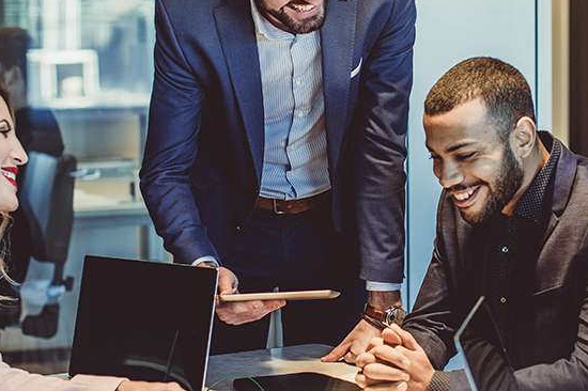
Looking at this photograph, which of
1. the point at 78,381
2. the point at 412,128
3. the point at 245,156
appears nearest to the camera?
the point at 78,381

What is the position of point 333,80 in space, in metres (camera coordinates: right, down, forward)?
(0.09, -0.28, 2.77)

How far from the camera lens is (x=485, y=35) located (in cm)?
367

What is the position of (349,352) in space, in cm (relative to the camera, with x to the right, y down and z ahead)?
(12, 34, 249)

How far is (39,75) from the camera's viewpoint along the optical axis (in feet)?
13.8

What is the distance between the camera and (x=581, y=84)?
27.3ft

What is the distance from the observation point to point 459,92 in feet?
7.50

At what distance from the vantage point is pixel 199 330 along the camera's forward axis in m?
2.06

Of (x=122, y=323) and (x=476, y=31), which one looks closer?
(x=122, y=323)

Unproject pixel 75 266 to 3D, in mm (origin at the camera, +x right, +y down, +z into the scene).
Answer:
(-795, 259, 4304)

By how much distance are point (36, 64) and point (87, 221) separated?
1.95ft

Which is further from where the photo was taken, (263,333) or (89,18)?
(89,18)

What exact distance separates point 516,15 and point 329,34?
1.16 meters

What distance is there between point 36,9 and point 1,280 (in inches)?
38.1

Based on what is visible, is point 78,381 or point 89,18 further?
point 89,18

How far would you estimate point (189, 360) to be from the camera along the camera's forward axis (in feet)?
6.83

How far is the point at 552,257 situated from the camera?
7.25ft

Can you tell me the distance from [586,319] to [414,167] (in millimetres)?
1592

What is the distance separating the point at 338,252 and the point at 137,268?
802 millimetres

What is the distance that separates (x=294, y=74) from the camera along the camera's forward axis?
2786mm

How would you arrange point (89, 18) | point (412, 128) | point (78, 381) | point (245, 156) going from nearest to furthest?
1. point (78, 381)
2. point (245, 156)
3. point (412, 128)
4. point (89, 18)

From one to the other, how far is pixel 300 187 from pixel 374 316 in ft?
1.22

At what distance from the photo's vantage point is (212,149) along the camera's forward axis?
113 inches
